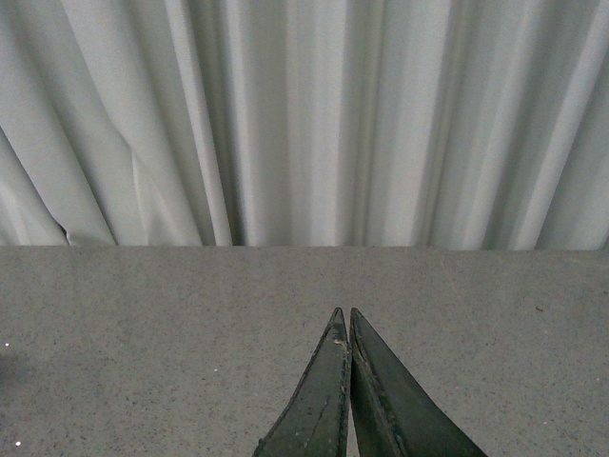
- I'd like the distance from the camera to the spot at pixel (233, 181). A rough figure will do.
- about 64 cm
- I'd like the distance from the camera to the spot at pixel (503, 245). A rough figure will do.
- about 70 cm
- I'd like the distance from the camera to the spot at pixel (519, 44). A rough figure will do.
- about 50 cm
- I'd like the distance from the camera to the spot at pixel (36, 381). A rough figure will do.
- about 43 cm
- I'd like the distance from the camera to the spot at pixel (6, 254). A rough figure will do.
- about 65 cm
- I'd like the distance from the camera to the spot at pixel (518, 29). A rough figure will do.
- about 49 cm
